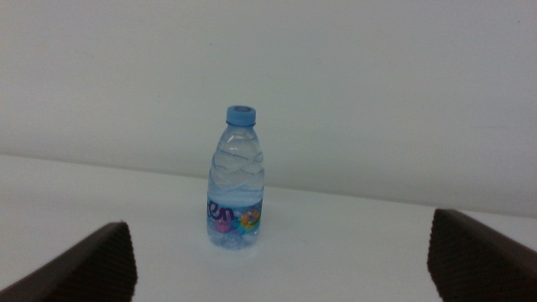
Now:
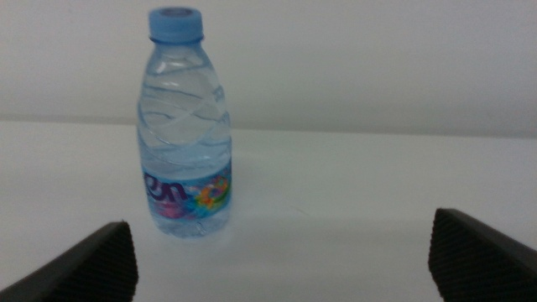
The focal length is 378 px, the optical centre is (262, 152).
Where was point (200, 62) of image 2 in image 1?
[252, 137]
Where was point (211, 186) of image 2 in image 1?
[249, 213]
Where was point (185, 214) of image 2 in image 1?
[231, 230]
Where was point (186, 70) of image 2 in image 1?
[244, 140]
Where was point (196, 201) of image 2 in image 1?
[239, 222]
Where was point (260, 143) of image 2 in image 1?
[281, 196]
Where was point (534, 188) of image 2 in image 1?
hidden
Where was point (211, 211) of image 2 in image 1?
[247, 231]
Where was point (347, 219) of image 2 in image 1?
[339, 250]
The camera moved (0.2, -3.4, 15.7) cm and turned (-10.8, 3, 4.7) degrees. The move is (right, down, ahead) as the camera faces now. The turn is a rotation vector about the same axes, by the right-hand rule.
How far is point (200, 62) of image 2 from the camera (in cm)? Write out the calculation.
Same point in image 1: (252, 137)
Lens distortion: small
Corrected for the turn = (252, 137) rotated by (10.8, -3, -4.7) degrees = (227, 66)
Disparity in x = 227 - 200 = 27 px
Pixels from centre = 227 - 262 = -35 px
Depth = (focal length · move right - pixels from centre · move ahead) / disparity = (378 · 0.2 - (-35) · 15.7) / 27 = (75.6 - (-549.5)) / 27 = 625.1 / 27 = 23.2 cm
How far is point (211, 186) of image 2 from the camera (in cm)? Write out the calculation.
Same point in image 1: (249, 213)
Lens distortion: small
Corrected for the turn = (249, 213) rotated by (10.8, -3, -4.7) degrees = (231, 143)
Disparity in y = 143 - 186 = -43 px
Pixels from centre = 143 - 152 = -9 px
Depth = (focal length · move down - pixels from centre · move ahead) / disparity = (378 · (-3.4) - (-9) · 15.7) / (-43) = (-1285.2 - (-141.3)) / (-43) = -1143.9 / (-43) = 26.6 cm
